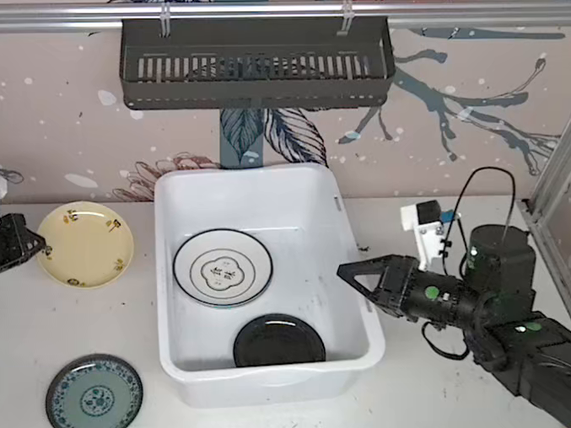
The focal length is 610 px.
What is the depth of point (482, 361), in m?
0.64
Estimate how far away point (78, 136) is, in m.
1.14
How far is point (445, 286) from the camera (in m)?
0.71
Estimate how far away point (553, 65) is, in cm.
103.5
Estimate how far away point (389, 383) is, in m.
0.97
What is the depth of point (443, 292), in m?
0.71
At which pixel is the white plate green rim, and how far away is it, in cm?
(216, 268), 111.8 cm
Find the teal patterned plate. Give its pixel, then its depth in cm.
(94, 396), 97.0 cm
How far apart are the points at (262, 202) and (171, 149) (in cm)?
20.9
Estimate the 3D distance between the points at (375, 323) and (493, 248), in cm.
27.0
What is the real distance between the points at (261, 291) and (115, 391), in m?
0.30
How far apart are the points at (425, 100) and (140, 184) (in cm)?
56.2
